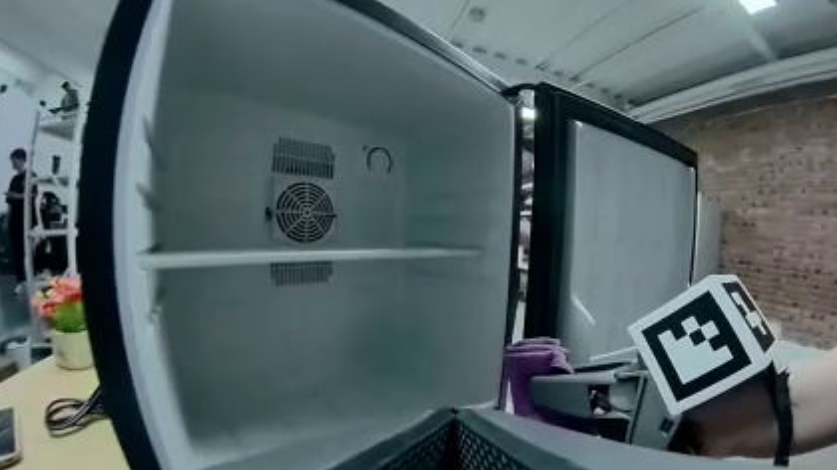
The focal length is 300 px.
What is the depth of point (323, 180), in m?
0.399
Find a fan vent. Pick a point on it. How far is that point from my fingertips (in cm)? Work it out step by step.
Where the fingertips would meet: pixel (474, 405), depth: about 11.0 cm
Fan vent: pixel (305, 208), depth: about 37.7 cm
Forward = object depth - fingertip depth = 37.7 - 11.0 = 26.7 cm
Right of the fingertips: about -20.6 cm
Down from the fingertips: about -13.2 cm
Distance = sqrt(forward^2 + right^2 + down^2) = sqrt(26.7^2 + (-20.6)^2 + (-13.2)^2) = 36.2 cm
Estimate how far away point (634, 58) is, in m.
2.325
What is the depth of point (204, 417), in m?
0.279
